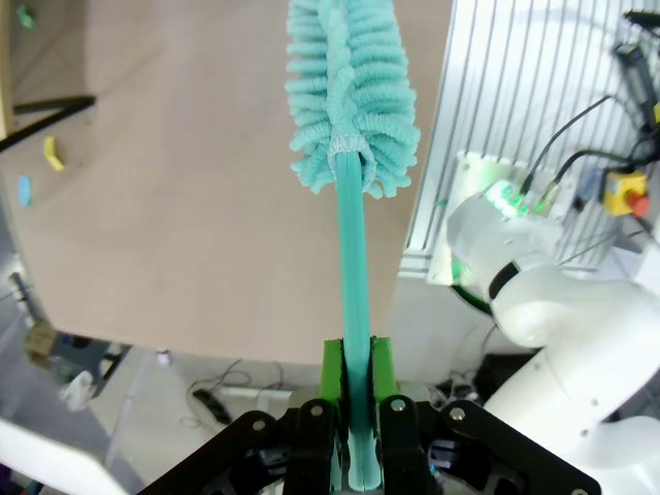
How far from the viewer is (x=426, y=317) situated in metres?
1.734

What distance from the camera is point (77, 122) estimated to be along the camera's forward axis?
0.368 metres

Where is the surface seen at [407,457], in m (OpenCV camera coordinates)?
(0.019, 0.053, 0.086)

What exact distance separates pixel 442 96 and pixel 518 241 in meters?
0.239

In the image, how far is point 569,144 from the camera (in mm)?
536

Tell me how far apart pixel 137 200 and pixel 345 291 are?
1.288ft

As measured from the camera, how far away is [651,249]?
0.527 meters

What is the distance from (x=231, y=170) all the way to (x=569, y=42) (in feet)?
1.813

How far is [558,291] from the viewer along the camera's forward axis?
371 mm

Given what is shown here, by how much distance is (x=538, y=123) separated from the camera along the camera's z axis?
1.713ft

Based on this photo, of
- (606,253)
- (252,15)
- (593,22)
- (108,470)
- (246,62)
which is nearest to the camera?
(252,15)

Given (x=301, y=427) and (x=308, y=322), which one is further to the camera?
(x=308, y=322)

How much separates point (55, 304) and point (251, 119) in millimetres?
480

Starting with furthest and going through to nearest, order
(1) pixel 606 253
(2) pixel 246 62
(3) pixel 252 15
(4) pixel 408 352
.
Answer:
(4) pixel 408 352
(1) pixel 606 253
(2) pixel 246 62
(3) pixel 252 15

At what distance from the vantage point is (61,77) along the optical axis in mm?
335

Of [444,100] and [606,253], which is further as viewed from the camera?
[606,253]

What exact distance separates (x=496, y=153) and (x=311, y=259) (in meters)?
0.343

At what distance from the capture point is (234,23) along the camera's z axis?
1.075 feet

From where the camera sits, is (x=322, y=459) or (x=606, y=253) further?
(x=606, y=253)

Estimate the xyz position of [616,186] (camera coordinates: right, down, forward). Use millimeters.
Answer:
(506, -121, 528)

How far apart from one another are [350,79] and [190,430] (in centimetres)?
268.8

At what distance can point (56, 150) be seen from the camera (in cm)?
38.3

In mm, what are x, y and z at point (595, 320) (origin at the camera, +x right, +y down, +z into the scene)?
(264, 67, 308)
